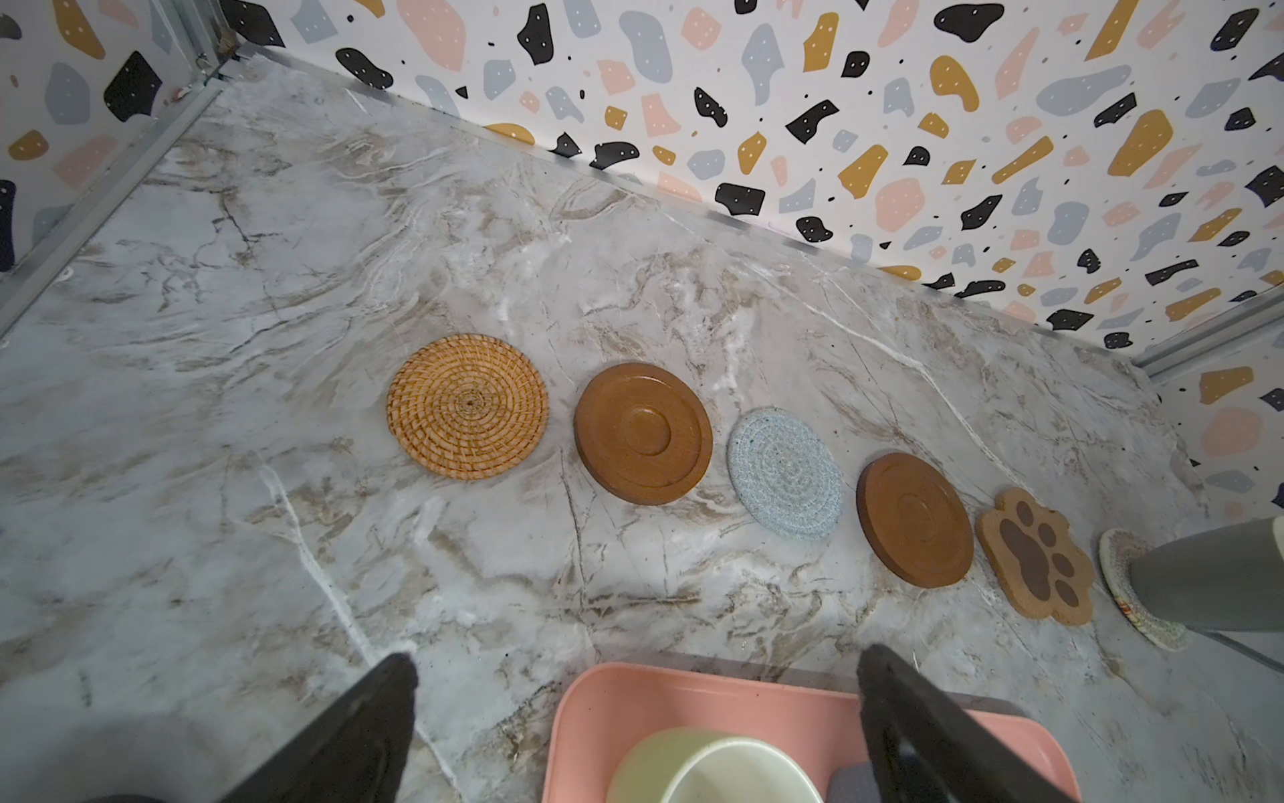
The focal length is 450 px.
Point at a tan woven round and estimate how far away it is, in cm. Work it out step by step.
Pixel: (465, 394)
Edge pixels: (410, 454), (528, 359)
Apparent size = sqrt((528 - 410)**2 + (454 - 359)**2) = 151 px
Real size ~ 10.4 cm
Distance = focal length * real size / apparent size = 450 * 10.4 / 151 = 31.0 cm
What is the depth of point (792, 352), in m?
0.44
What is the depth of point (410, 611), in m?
0.26
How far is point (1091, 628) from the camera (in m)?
0.41
